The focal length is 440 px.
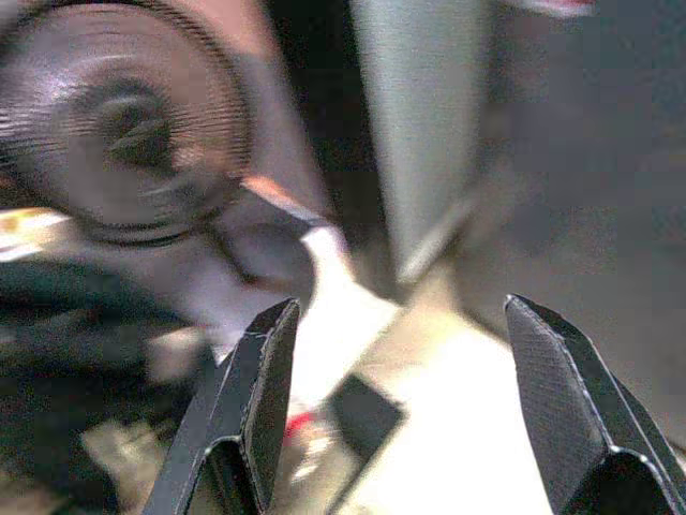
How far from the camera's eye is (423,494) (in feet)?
2.139

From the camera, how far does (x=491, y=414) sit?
2.313 feet

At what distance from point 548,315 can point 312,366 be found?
71.6 cm

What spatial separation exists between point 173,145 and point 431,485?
0.618 meters

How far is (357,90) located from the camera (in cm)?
49.3

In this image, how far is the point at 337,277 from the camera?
866 mm

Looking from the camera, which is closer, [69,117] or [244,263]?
[69,117]

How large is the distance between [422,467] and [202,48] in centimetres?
66.7

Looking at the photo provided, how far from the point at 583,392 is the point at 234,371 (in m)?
0.062

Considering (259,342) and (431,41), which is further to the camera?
(431,41)

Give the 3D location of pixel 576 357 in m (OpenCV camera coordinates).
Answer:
(0.042, 0.019, 0.080)

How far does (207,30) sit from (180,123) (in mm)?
123

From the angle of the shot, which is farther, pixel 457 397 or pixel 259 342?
pixel 457 397

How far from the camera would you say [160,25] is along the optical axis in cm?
52.0

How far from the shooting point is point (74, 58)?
1.636 ft

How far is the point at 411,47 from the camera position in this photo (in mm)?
499

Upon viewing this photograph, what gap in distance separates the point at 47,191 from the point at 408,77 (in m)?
0.467

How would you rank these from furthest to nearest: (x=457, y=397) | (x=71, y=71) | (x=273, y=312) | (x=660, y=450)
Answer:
1. (x=457, y=397)
2. (x=71, y=71)
3. (x=273, y=312)
4. (x=660, y=450)

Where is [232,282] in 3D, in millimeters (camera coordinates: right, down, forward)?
(-233, 53, 880)

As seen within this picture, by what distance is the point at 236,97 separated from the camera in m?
0.586

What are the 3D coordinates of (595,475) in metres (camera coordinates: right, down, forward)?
(0.039, 0.035, 0.069)

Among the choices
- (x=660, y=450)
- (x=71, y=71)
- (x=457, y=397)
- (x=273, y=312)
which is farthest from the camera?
(x=457, y=397)

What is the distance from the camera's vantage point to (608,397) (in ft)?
0.235
